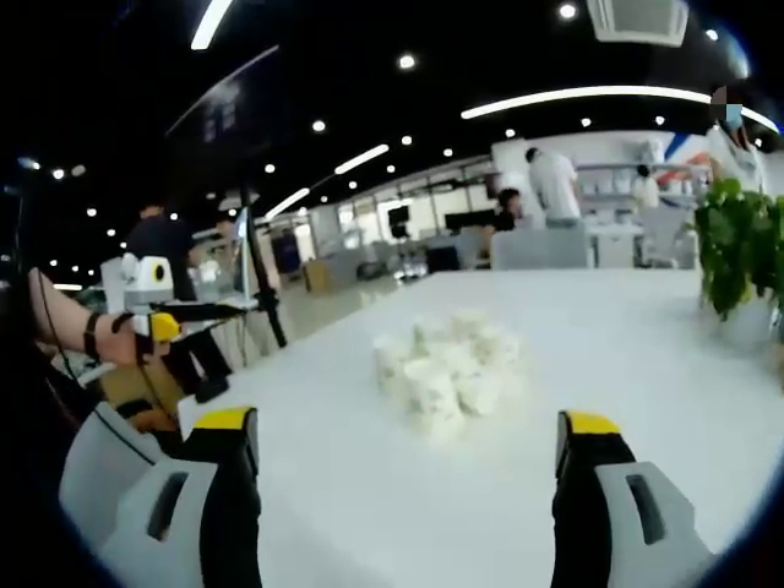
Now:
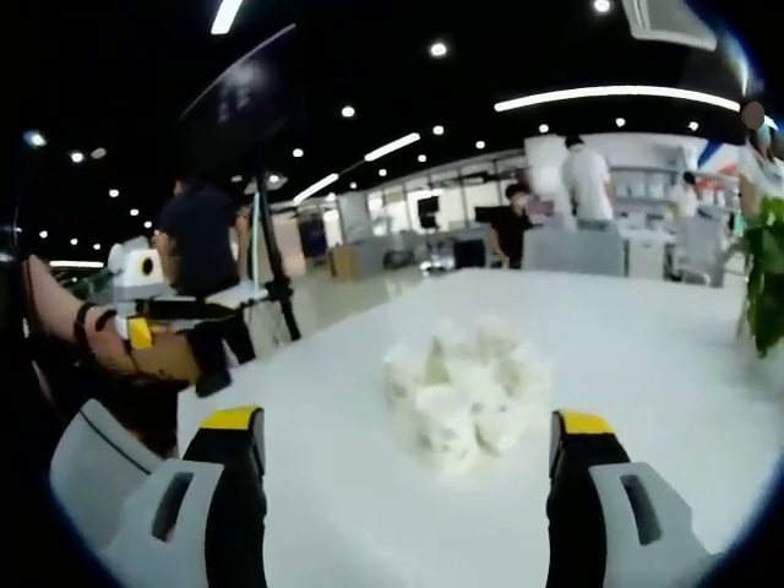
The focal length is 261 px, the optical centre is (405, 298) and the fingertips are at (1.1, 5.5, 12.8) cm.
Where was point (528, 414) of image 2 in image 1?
[502, 381]
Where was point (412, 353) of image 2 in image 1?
[397, 341]
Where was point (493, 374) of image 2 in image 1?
[468, 351]
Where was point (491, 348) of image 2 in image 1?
[466, 331]
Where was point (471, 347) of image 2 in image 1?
[447, 331]
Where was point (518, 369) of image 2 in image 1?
[489, 344]
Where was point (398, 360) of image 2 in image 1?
[386, 346]
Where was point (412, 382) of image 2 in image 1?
[399, 362]
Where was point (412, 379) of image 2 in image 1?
[398, 359]
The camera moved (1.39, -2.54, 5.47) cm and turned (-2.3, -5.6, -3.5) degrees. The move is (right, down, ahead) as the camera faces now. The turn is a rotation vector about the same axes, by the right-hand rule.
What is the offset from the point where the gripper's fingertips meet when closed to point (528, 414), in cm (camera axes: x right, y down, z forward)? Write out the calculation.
Same point in image 1: (502, 381)
Lens distortion: too large to triangulate
Depth by eye ≈ 26.1 cm
Right of the camera ≈ 14.5 cm
Down from the camera ≈ 13.8 cm
From the fingertips = (right, down, depth) - fingertips = (14.5, 13.8, 26.1) - (1.1, 5.5, 12.8) = (13.4, 8.3, 13.3) cm
Between the fingers? no
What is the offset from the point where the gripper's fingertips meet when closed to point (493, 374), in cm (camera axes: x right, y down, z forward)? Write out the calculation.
Same point in image 1: (468, 351)
Lens distortion: too large to triangulate
Depth by eye ≈ 29.5 cm
Right of the camera ≈ 10.6 cm
Down from the camera ≈ 9.3 cm
From the fingertips = (right, down, depth) - fingertips = (10.6, 9.3, 29.5) - (1.1, 5.5, 12.8) = (9.5, 3.8, 16.7) cm
Between the fingers? no
